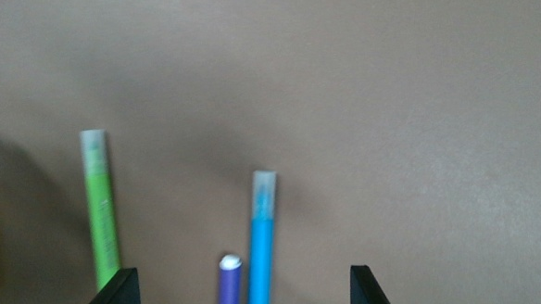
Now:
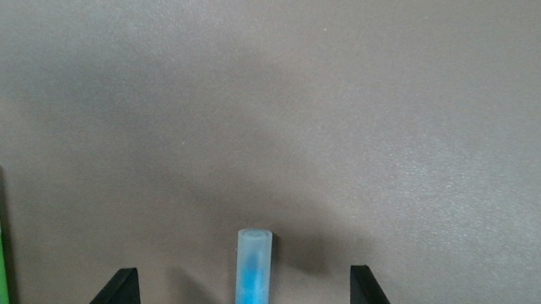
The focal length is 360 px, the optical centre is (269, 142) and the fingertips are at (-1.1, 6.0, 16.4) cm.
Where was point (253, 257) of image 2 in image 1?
[263, 185]
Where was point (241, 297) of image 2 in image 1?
[255, 210]
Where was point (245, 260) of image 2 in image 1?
[258, 188]
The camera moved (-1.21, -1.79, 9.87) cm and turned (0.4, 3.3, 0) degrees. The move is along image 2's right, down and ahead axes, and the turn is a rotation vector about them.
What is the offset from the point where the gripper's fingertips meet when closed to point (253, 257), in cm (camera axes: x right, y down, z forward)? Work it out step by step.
In image 1: (263, 185)
Lens distortion: small
Without the rotation = (263, 185) rotated by (-0.4, -3.3, 0) degrees = (242, 188)
Shift in y = 188 - 257 = -69 px
Pixels from centre = 188 - 142 = 46 px
Depth = (focal length * move down - pixels from centre * move ahead) / shift = (360 * (-1.79) - 46 * 9.87) / (-69) = (-644.4 - 454.02) / (-69) = -1098.42 / (-69) = 15.9 cm
Right of the camera = (x - centre x) * depth / focal length = (253 - 269) * 15.9 / 360 = -0.7 cm
Down from the camera = (y - centre y) * depth / focal length = (257 - 142) * 15.9 / 360 = 5.1 cm
From the fingertips = (right, down, depth) - fingertips = (-0.7, 5.1, 15.9) - (-1.1, 6.0, 16.4) = (0.4, -0.9, -0.5) cm
Is that point where the fingertips would close? yes
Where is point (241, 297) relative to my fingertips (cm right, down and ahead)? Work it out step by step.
In image 1: (255, 210)
Lens distortion: small
Without the rotation = (255, 210) rotated by (-0.4, -3.3, 0) degrees = (234, 213)
Shift in y = 213 - 297 = -84 px
Pixels from centre = 213 - 142 = 71 px
Depth = (focal length * move down - pixels from centre * move ahead) / shift = (360 * (-1.79) - 71 * 9.87) / (-84) = (-644.4 - 700.77) / (-84) = -1345.17 / (-84) = 16.0 cm
Right of the camera = (x - centre x) * depth / focal length = (241 - 269) * 16.0 / 360 = -1.2 cm
Down from the camera = (y - centre y) * depth / focal length = (297 - 142) * 16.0 / 360 = 6.9 cm
From the fingertips = (right, down, depth) - fingertips = (-1.2, 6.9, 16.0) - (-1.1, 6.0, 16.4) = (-0.1, 0.9, -0.4) cm
Is that point where the fingertips would close? yes
